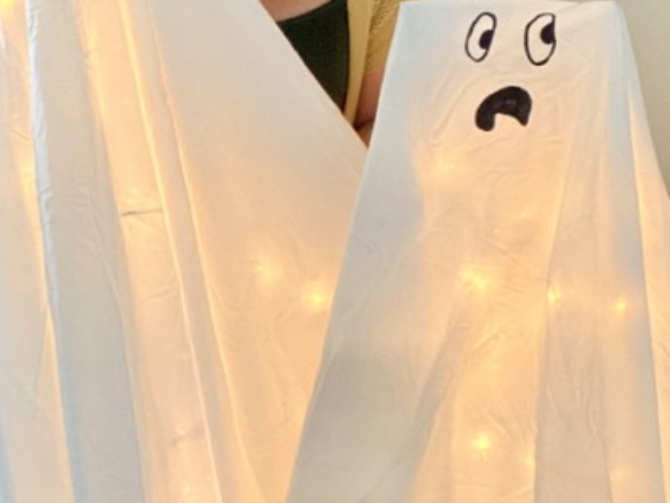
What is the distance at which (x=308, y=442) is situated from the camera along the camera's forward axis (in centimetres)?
137

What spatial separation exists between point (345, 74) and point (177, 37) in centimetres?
33

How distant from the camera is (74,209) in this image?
1.33 m

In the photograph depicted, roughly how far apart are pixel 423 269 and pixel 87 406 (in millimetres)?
357

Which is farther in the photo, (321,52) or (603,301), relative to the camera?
(321,52)

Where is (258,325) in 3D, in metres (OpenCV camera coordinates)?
(-0.09, 0.08, 1.53)

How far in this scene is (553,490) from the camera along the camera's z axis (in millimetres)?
1296

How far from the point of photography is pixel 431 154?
136 cm

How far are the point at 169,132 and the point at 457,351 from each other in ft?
1.27

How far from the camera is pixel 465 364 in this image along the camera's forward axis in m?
1.36

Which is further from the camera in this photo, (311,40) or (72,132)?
(311,40)

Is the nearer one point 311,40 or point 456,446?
point 456,446

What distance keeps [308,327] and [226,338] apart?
0.32 ft

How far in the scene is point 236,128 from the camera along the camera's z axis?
1503 mm

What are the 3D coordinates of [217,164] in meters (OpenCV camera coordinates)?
(-0.13, -0.10, 1.50)

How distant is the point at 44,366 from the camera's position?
55.1 inches

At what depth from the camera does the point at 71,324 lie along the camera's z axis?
1.31m

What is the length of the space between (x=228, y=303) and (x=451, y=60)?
372mm

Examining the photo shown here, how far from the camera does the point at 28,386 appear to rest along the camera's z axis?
54.6 inches

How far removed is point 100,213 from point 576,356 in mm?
478

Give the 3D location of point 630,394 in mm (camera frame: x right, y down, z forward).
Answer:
(268, 132, 1293)
